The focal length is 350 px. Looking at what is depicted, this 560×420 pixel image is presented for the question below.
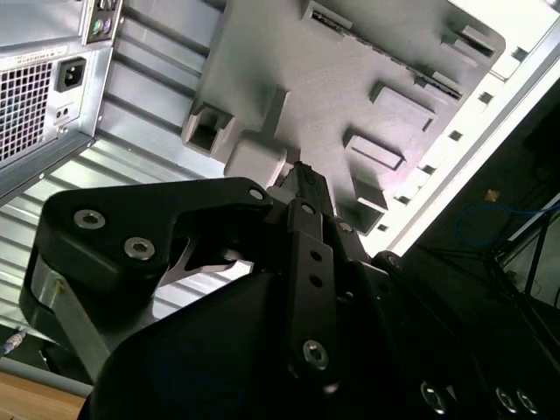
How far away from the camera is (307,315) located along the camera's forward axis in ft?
0.245

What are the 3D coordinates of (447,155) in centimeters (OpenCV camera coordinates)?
(16.3, -5.0, 33.3)

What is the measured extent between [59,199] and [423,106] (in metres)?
0.294

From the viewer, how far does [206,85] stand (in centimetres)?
31.0

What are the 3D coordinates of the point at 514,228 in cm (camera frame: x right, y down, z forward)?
(84.2, 7.7, 122.4)

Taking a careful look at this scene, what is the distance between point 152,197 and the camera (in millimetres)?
93

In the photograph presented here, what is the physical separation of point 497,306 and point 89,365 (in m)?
1.739

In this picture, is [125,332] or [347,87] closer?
[125,332]

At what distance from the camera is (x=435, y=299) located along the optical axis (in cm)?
11.1

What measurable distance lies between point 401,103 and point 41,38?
0.263 meters

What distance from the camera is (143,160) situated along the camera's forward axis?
1.174 feet

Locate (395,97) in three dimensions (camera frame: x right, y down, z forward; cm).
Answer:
(9.8, -9.3, 29.2)

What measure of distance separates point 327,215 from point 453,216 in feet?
4.301

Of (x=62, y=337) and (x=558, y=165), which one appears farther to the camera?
(x=558, y=165)

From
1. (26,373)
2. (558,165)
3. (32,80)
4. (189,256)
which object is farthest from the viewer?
(558,165)

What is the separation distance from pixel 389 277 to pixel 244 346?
53 mm

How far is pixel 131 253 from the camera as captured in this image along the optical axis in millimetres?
75

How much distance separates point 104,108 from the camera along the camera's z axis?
1.088 feet

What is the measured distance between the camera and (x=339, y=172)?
34.3 centimetres

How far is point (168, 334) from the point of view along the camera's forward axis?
6.4 centimetres

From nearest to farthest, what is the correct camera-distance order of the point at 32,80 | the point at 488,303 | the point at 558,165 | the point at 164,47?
the point at 32,80, the point at 164,47, the point at 558,165, the point at 488,303

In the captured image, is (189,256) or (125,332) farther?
(189,256)

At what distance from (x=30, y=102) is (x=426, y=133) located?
1.056ft
